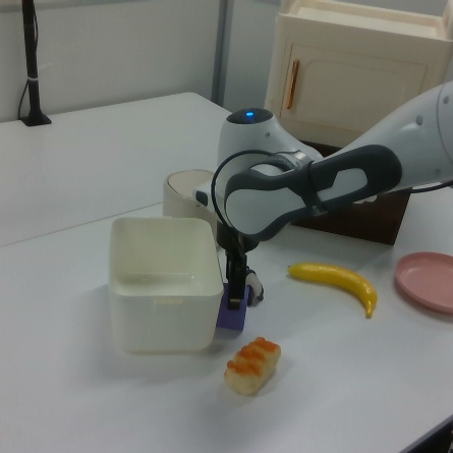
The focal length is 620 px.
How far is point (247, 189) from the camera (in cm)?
81.9
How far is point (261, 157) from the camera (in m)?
0.910
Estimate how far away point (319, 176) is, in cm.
75.7
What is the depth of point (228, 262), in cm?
105.1
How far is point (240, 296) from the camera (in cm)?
103.1
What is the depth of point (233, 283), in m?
1.016
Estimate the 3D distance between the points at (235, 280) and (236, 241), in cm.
6.4
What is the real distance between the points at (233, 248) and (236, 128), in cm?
21.3
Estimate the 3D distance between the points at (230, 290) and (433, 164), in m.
0.420
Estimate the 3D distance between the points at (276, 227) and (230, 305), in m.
0.279
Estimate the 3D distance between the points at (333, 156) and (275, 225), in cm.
12.5
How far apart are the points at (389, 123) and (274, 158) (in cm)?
19.1
